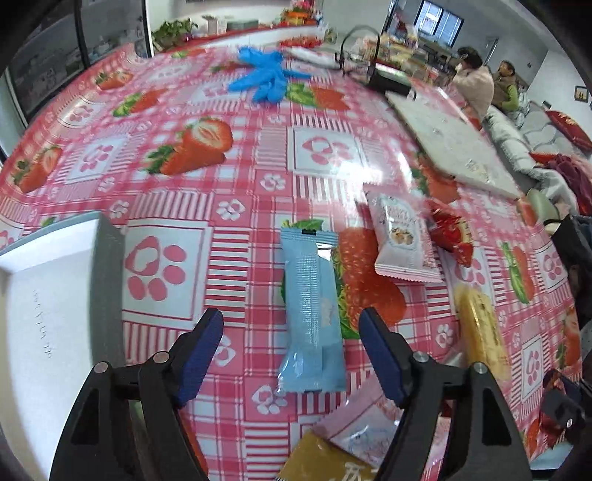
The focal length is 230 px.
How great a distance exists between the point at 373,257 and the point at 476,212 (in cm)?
17.1

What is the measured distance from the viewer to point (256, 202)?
0.158 metres

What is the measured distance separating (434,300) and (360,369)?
7.8 centimetres

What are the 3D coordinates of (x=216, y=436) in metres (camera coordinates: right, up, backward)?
(-0.041, -0.103, -0.091)

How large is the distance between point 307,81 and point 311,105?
0.081 metres

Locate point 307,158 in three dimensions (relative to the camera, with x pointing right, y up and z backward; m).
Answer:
(0.015, 0.081, -0.184)

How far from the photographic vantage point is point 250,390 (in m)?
0.107

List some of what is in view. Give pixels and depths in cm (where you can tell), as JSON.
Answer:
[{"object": "mustard packet", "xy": [326, 463]}, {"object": "strawberry tablecloth", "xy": [229, 192], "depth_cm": 15.9}, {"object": "white open box", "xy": [44, 296]}, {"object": "small red packet", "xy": [450, 233], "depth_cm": 14.5}, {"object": "light blue snack packet", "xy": [313, 315], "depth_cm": 12.4}, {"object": "white-pink packet", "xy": [403, 241], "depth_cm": 13.8}]

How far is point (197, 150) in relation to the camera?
17.5cm

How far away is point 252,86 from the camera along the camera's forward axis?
22.8 centimetres

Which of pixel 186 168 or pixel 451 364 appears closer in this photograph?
pixel 451 364

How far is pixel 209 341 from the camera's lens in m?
0.093

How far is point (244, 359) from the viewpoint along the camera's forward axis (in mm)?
114

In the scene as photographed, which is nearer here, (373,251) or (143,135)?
(373,251)

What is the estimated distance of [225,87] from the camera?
0.233 m

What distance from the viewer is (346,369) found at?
117 mm

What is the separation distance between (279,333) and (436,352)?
4.46 inches

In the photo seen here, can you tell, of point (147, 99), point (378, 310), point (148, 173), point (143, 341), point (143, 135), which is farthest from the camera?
point (147, 99)
